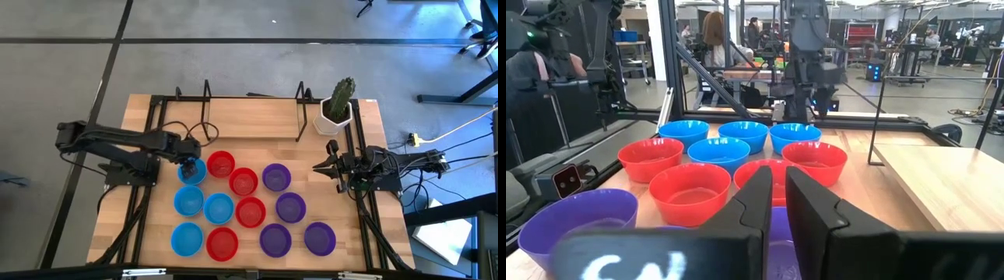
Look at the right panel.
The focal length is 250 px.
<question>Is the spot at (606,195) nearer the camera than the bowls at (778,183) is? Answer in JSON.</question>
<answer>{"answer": true}</answer>
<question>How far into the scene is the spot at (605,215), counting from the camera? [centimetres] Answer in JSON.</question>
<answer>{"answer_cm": 38.8}</answer>
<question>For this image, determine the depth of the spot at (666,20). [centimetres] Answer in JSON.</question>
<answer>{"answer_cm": 67.9}</answer>
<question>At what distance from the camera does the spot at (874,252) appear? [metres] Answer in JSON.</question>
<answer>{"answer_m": 0.043}</answer>
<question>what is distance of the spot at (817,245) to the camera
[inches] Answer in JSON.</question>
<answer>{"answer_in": 2.7}</answer>
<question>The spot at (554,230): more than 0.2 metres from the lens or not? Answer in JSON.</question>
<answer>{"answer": true}</answer>
